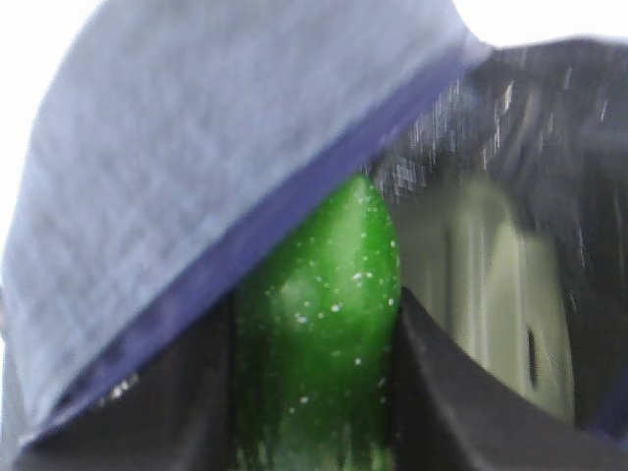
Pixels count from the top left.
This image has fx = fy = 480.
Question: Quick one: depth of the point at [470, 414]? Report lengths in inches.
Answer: 2.7 inches

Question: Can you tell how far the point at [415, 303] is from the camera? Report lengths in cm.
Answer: 10.8 centimeters

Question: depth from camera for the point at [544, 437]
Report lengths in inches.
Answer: 2.4 inches

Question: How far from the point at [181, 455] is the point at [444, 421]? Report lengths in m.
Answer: 0.037 meters

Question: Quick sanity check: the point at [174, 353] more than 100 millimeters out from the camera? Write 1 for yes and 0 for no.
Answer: 0

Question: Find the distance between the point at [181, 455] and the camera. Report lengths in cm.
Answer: 6.4 centimeters

